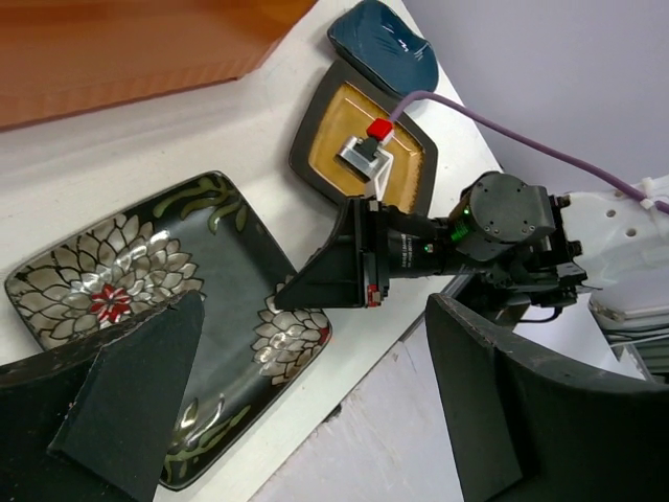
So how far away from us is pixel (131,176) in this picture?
~35.0 cm

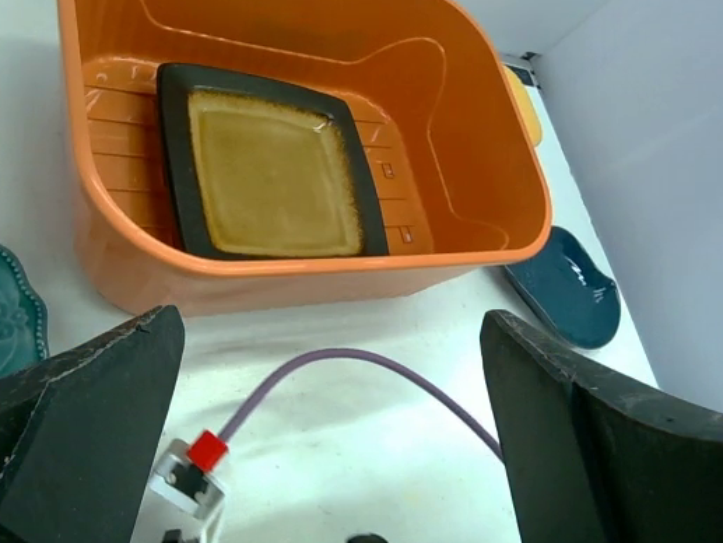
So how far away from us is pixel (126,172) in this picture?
~43.4 cm

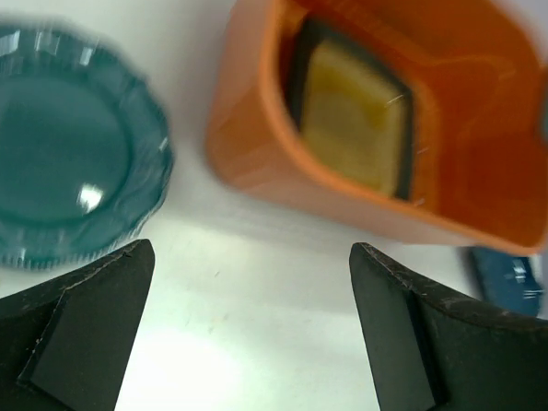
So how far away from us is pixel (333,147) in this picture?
~41.1 cm

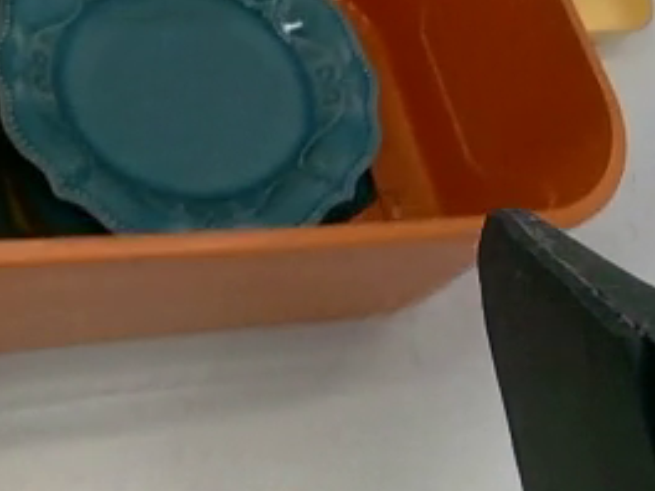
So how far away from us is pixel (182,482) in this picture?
~48.7 cm

